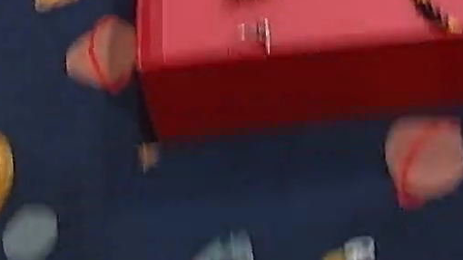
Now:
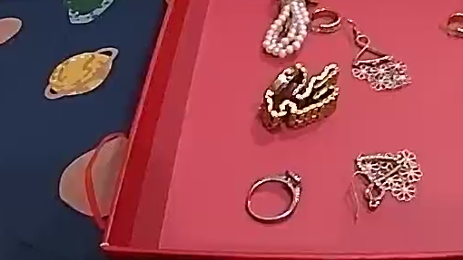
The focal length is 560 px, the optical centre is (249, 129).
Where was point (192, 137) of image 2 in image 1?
[172, 13]
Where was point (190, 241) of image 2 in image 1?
hidden
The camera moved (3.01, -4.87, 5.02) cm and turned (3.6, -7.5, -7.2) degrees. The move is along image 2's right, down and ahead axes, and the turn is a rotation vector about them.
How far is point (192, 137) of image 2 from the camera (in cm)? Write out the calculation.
Same point in image 1: (172, 13)
Lens distortion: small
With the camera's turn undone = (172, 13) rotated by (-3.6, 7.5, 7.2) degrees = (259, 46)
Disparity in y = 46 - 137 = -91 px
Pixels from centre = 46 - 129 = -83 px
Depth = (focal length * move down - pixels from centre * move ahead) / disparity = (560 * (-4.87) - (-83) * 5.02) / (-91) = (-2727.2 - (-416.66)) / (-91) = -2310.54 / (-91) = 25.4 cm
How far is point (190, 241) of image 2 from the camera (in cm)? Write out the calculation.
Same point in image 1: hidden, so can't triangulate
Depth by eye ~ 20.9 cm
